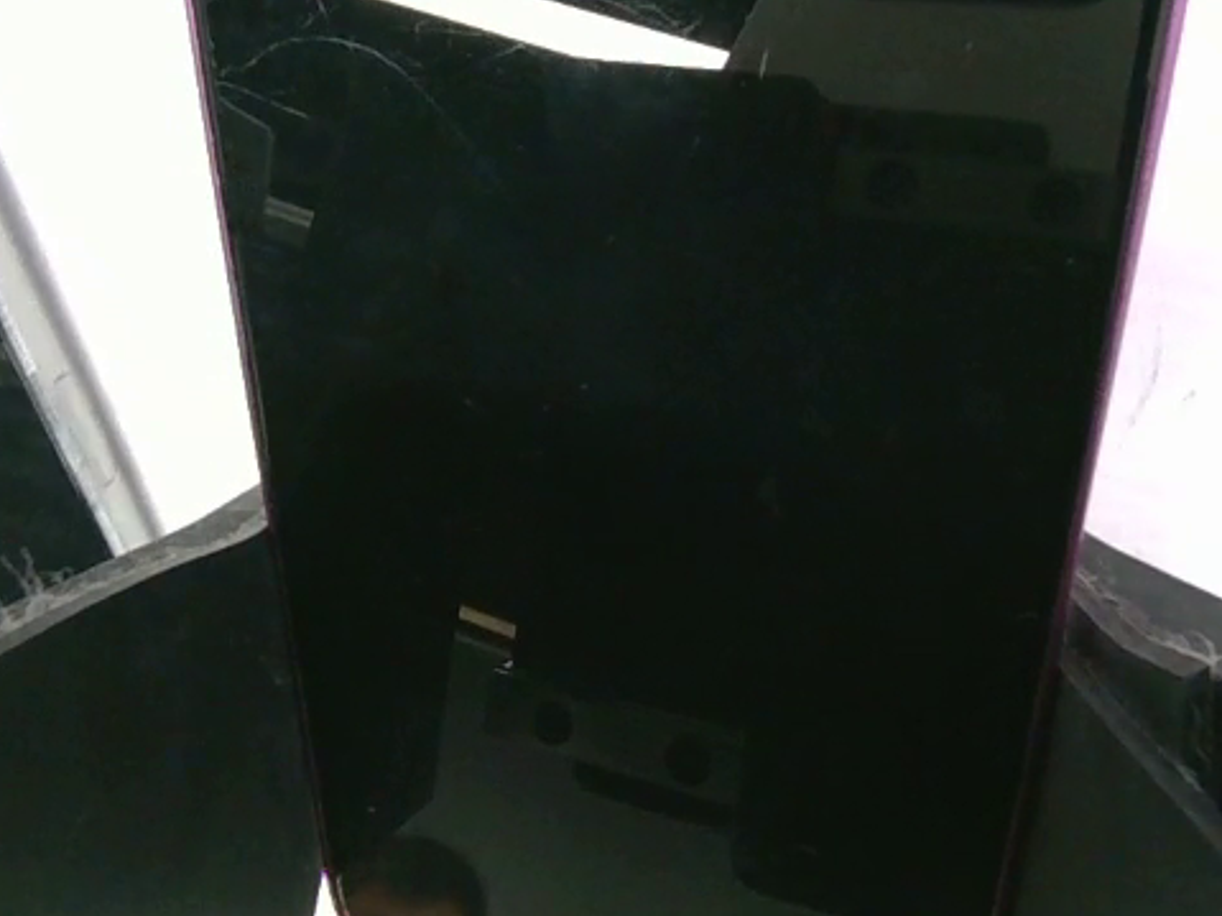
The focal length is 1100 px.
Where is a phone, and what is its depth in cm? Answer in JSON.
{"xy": [679, 315], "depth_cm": 7.9}
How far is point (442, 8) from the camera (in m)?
0.075
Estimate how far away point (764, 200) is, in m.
0.075
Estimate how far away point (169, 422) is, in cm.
16.3
